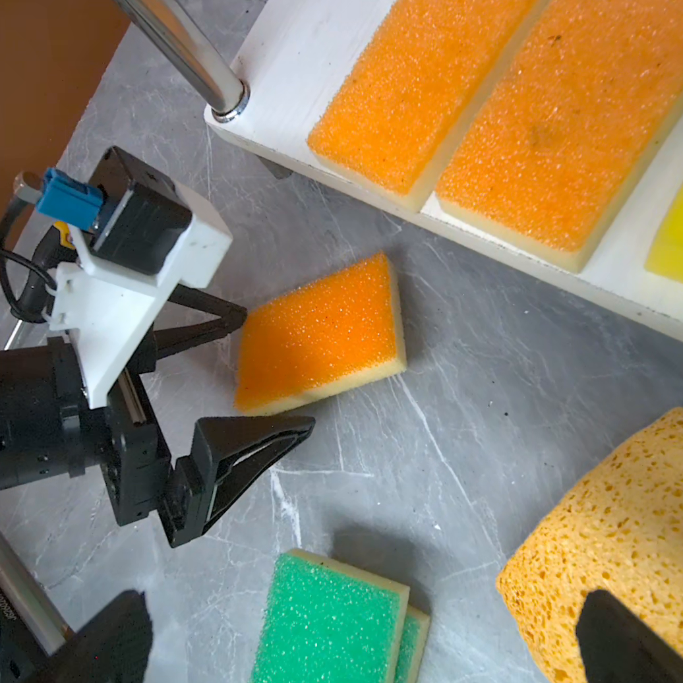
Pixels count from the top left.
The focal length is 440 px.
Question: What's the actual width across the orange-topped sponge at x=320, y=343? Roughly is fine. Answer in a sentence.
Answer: The estimated width of the orange-topped sponge at x=320, y=343 is 7 cm.

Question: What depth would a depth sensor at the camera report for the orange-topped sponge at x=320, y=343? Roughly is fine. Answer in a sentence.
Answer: The depth of the orange-topped sponge at x=320, y=343 is 27 cm.

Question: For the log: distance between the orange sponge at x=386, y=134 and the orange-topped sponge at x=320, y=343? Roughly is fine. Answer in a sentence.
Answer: The segment joining the orange sponge at x=386, y=134 and the orange-topped sponge at x=320, y=343 has a length of 12 cm.

